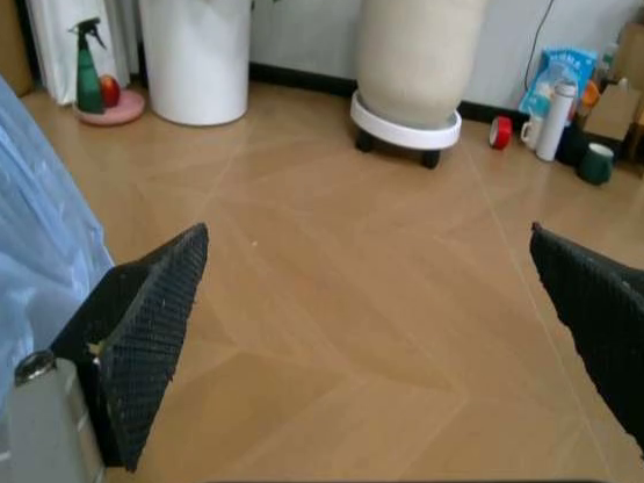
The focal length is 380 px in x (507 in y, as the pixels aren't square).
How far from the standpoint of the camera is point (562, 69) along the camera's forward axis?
1442mm

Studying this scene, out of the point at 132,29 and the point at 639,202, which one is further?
the point at 132,29

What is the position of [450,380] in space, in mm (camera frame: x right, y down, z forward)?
(232, 187, 676)

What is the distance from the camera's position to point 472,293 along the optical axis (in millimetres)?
849

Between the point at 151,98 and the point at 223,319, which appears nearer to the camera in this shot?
the point at 223,319

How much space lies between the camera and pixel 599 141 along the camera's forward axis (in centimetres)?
136.0

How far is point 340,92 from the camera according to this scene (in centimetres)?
169.9

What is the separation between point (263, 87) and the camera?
165.5cm

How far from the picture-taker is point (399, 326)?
753 millimetres

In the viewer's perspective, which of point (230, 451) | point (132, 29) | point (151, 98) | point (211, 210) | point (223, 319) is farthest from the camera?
point (132, 29)

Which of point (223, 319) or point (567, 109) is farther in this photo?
point (567, 109)

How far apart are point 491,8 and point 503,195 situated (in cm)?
68.6

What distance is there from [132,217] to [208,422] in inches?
19.64

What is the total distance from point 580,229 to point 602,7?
0.832 meters

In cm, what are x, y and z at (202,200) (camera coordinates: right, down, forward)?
(-31.1, -8.1, 98.6)

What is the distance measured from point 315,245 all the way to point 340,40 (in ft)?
3.278

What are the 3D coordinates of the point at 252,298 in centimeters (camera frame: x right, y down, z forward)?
(-14.0, 8.6, 76.3)

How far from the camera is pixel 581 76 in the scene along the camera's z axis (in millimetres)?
1416

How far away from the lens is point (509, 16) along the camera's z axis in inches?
59.11

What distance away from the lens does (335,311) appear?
76.4cm

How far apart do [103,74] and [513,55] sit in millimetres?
1595

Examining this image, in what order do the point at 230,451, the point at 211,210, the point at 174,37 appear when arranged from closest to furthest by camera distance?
the point at 230,451
the point at 211,210
the point at 174,37

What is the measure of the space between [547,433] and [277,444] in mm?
446
